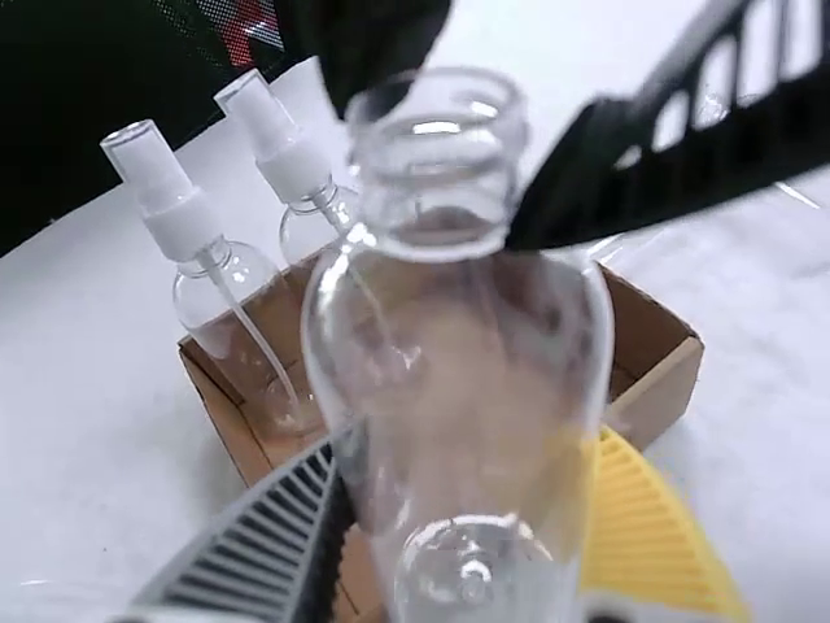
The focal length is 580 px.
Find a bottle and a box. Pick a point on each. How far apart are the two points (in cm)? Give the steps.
Bottle: pixel (228, 286), depth ~ 22.0 cm
Box: pixel (641, 360), depth ~ 25.1 cm
Offset in the image plane ~ 17.0 cm
Depth offset = 25.1 - 22.0 = 3.1 cm
Straight-line distance = sqrt(offset in the image plane**2 + depth offset**2) = sqrt(17.0**2 + 3.1**2) = 17.3 cm
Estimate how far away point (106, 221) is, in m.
0.46
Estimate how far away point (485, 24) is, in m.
0.53
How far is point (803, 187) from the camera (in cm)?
31.7
